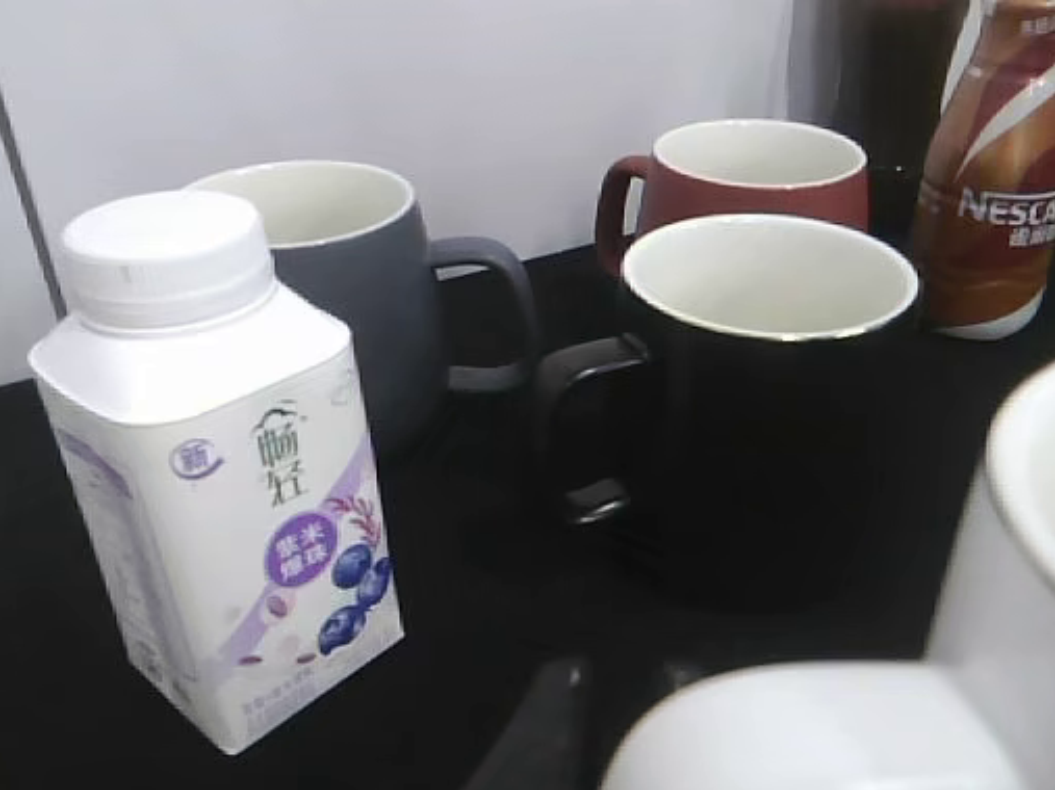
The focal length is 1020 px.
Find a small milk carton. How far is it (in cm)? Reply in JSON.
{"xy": [223, 468], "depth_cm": 20.7}
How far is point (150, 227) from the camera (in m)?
0.206
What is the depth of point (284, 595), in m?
0.231
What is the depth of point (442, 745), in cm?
24.1
